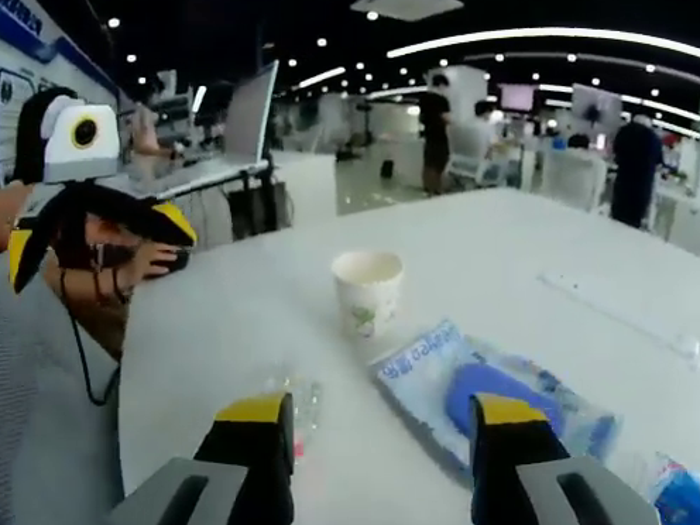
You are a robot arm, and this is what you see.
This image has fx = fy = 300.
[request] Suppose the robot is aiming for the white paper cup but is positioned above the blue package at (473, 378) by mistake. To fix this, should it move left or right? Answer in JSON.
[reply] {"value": "left"}
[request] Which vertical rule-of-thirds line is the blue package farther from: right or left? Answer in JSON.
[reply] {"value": "left"}
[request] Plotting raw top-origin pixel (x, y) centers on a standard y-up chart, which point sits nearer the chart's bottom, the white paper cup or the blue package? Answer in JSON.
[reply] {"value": "the white paper cup"}
